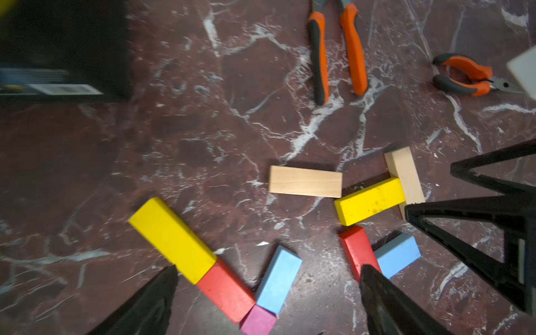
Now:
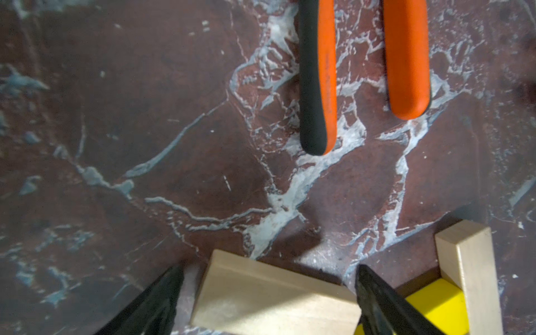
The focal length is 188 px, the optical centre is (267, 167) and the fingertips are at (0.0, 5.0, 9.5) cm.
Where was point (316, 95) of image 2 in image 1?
[320, 82]
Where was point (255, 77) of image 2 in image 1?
[294, 77]
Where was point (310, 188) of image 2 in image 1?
[319, 124]
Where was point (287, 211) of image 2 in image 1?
[309, 134]
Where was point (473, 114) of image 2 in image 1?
[397, 96]
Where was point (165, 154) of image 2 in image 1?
[260, 106]
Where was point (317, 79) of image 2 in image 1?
[320, 75]
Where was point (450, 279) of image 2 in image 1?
[393, 175]
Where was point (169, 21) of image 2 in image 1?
[263, 57]
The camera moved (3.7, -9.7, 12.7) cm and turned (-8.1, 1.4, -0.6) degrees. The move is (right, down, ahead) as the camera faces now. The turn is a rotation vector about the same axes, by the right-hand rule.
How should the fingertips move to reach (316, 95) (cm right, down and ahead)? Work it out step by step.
Same point in image 1: (320, 82)
Lens distortion: small, but non-square pixels can throw off triangulation
Depth by eye ≈ 8.3 cm
Right of the camera ≈ 2.2 cm
Down from the camera ≈ -3.0 cm
Offset = (right, down, depth) - fingertips = (2.2, -3.0, 8.3) - (0.0, 5.0, 9.5) = (2.2, -8.0, -1.2) cm
Is that point where the fingertips would close? no
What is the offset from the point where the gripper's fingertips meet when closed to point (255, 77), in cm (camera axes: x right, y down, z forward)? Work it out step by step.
Same point in image 1: (294, 77)
Lens distortion: small, but non-square pixels can throw off triangulation
Depth by eye ≈ 9.9 cm
Right of the camera ≈ -0.7 cm
Down from the camera ≈ -4.4 cm
Offset = (right, down, depth) - fingertips = (-0.7, -4.4, 9.9) - (0.0, 5.0, 9.5) = (-0.7, -9.4, 0.4) cm
Is that point where the fingertips would close? no
